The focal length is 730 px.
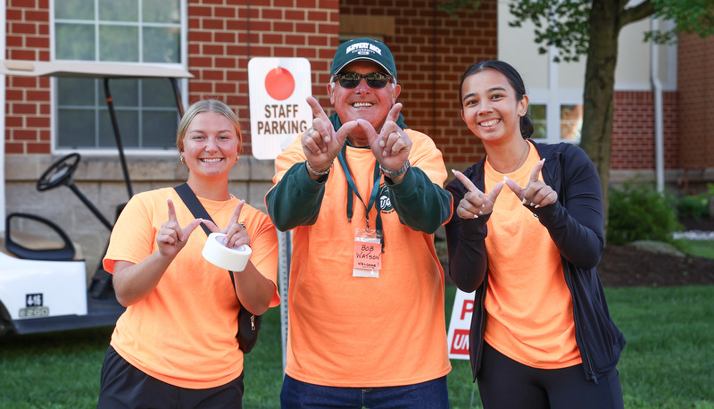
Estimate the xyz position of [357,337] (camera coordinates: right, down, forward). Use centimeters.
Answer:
(0, 46, 251)

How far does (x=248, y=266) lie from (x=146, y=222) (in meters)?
0.40

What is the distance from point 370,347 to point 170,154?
20.1ft

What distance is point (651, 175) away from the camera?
19844 millimetres

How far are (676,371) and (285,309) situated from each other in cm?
317

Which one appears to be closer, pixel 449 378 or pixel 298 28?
pixel 449 378

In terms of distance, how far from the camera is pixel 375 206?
250 centimetres

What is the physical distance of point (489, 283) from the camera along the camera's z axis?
264 cm

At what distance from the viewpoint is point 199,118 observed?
2.64 m

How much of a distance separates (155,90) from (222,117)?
19.5ft

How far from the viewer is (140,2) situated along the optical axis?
815 centimetres

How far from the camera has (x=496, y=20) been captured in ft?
39.7

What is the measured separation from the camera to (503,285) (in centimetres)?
257

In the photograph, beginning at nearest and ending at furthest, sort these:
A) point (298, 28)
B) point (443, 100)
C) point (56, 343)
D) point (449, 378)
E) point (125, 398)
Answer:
point (125, 398)
point (449, 378)
point (56, 343)
point (298, 28)
point (443, 100)

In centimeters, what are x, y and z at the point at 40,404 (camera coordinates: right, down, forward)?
(-203, 129, 469)

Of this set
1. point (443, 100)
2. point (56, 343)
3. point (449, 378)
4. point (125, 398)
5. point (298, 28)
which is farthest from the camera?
point (443, 100)

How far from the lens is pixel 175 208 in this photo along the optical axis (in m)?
2.53

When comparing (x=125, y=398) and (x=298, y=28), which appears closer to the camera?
(x=125, y=398)

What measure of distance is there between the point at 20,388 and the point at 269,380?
5.54 feet

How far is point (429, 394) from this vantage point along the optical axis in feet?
8.31

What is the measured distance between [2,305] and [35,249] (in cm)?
50

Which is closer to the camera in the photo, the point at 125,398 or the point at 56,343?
the point at 125,398

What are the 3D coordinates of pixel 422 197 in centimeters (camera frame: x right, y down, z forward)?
(20, -2, 223)
